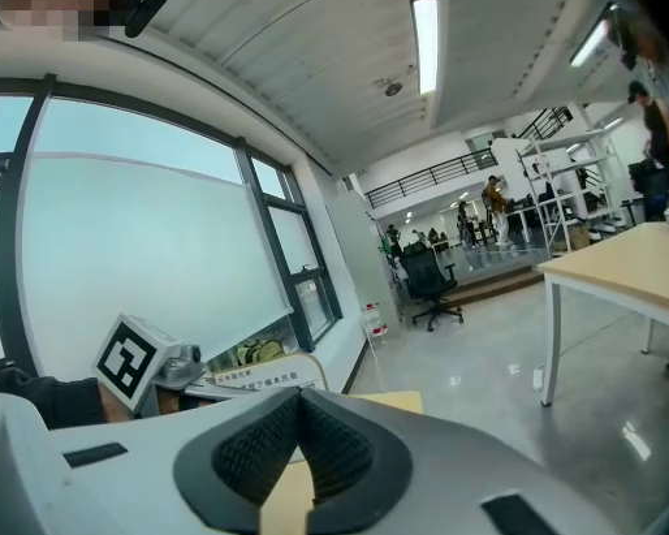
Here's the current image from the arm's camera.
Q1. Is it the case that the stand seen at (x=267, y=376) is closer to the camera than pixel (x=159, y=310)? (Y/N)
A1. Y

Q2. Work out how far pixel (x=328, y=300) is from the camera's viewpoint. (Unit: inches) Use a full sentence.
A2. From the lens, pixel (x=328, y=300) is about 97.7 inches away.

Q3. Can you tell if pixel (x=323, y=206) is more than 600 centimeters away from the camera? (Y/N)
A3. N

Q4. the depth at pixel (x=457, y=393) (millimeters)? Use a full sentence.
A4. Relative to the camera, pixel (x=457, y=393) sits at a depth of 1074 millimeters.

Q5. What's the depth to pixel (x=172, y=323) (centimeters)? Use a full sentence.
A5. From where the picture was taken, pixel (x=172, y=323) is about 74.6 centimeters away.

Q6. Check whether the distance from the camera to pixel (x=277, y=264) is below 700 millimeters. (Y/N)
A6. N

